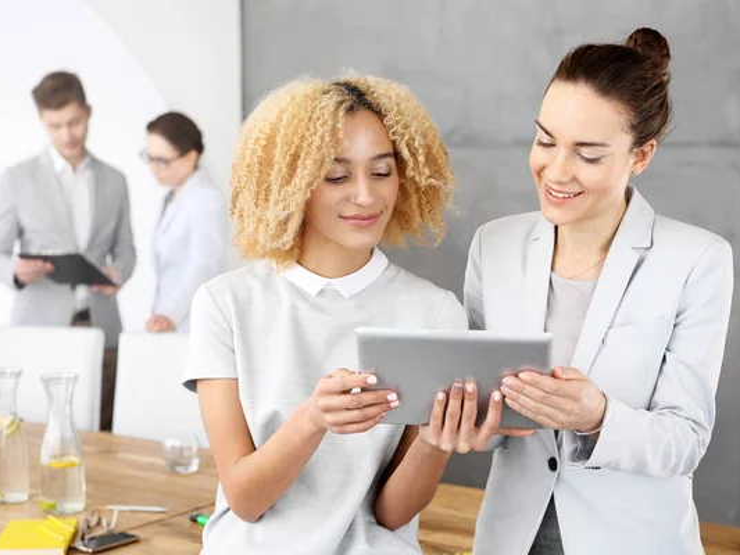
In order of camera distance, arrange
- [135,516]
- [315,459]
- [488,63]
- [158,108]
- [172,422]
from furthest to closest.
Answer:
[158,108]
[488,63]
[172,422]
[135,516]
[315,459]

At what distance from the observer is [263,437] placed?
1.65 meters

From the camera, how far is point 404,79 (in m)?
4.22

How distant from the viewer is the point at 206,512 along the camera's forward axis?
223 centimetres

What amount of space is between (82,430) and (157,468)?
61cm

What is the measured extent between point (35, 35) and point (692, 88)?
304cm

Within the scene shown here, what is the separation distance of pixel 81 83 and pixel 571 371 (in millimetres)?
3869

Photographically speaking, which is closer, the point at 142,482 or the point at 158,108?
the point at 142,482

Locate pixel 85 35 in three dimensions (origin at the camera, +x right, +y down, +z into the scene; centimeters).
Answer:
(-132, -113, 485)

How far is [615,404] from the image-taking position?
62.7 inches

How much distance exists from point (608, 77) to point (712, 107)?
2.06 meters

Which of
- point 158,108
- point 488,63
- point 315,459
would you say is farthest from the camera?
point 158,108

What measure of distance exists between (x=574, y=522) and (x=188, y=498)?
100 cm

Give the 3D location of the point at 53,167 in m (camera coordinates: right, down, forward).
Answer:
(-1.48, -0.52, 4.89)

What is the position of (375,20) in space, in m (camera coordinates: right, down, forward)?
(0.02, -1.06, 4.30)

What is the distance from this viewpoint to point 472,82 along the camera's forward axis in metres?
4.06

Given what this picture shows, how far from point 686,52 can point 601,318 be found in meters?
2.17

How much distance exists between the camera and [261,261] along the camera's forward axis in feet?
5.80

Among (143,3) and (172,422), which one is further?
(143,3)

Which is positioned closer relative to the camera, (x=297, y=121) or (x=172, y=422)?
(x=297, y=121)

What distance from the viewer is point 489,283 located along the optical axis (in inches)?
71.4

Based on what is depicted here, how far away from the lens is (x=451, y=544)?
2031 mm

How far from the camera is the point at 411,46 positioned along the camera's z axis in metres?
4.20
